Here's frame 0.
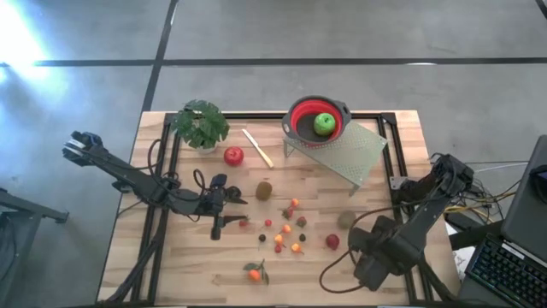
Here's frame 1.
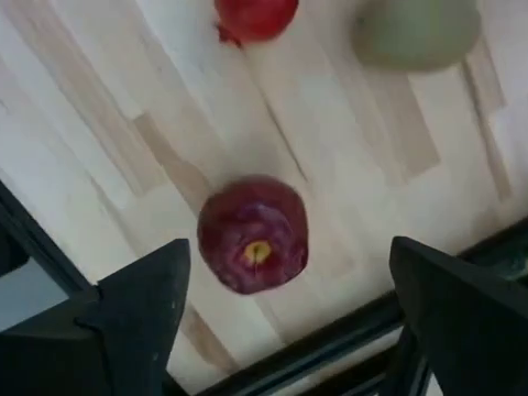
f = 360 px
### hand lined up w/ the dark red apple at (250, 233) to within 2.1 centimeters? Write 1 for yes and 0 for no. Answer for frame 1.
0

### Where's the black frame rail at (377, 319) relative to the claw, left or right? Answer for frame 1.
right

